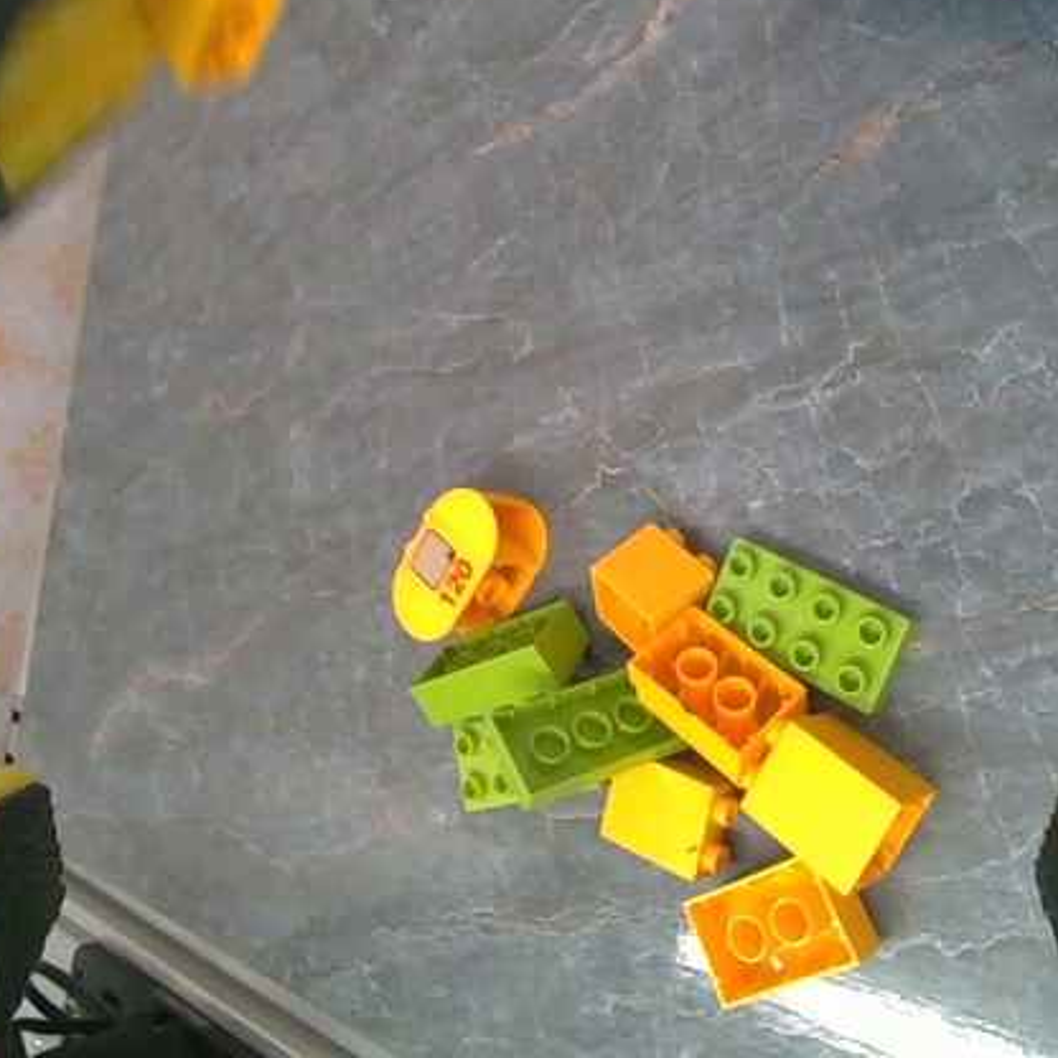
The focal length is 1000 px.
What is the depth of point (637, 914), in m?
0.345
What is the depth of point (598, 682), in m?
0.343
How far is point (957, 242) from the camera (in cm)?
31.1
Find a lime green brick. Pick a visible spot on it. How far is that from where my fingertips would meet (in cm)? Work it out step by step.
Where the fingertips would meet: at (548, 813), depth ~ 9.3 cm
Lime green brick: at (565, 741), depth ~ 32.5 cm
Forward = object depth - fingertip depth = 32.5 - 9.3 = 23.2 cm
Right of the fingertips ~ 0.7 cm
Down from the fingertips ~ 6.4 cm
Total distance = sqrt(forward**2 + right**2 + down**2) = sqrt(23.2**2 + 0.7**2 + 6.4**2) = 24.1 cm
